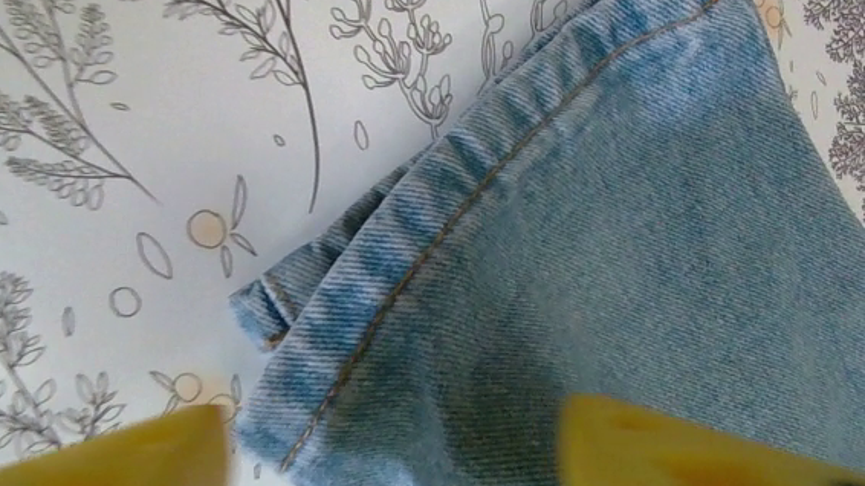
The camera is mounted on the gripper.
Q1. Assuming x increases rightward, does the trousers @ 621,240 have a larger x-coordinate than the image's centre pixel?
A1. yes

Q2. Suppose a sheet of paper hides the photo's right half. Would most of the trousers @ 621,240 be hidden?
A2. yes

